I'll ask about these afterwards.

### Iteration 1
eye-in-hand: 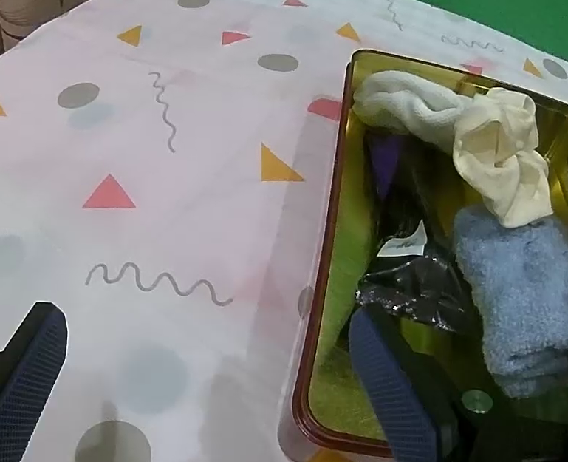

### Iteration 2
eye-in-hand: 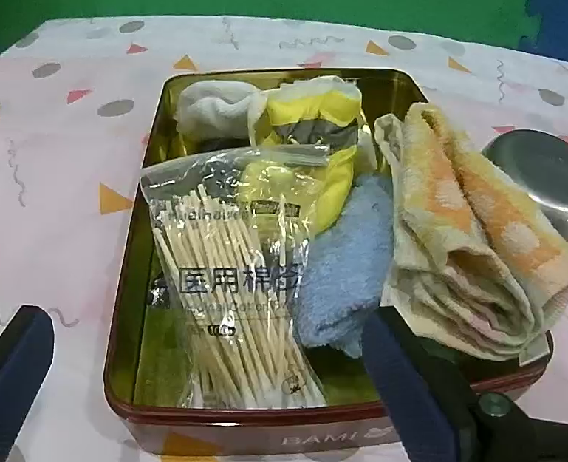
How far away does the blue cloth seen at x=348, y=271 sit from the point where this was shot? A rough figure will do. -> 0.18 metres.
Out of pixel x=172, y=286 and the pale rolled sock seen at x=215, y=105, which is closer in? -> Pixel x=172, y=286.
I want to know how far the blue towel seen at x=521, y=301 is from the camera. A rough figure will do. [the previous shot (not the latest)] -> 0.16 metres.
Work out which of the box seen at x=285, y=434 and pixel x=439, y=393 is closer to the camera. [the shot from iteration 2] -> Pixel x=439, y=393.
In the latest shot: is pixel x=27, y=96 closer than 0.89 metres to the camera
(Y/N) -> Y.
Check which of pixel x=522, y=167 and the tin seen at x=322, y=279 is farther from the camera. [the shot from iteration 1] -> Pixel x=522, y=167.
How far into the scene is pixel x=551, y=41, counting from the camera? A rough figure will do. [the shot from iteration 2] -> 0.45 metres.
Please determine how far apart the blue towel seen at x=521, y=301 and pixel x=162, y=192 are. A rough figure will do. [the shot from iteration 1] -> 0.19 metres.
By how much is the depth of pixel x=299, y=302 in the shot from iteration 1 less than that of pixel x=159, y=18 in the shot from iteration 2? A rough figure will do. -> 0.28 metres.
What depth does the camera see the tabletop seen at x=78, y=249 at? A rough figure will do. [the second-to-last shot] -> 0.21 metres.
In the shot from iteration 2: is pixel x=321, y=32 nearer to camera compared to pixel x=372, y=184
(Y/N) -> N.
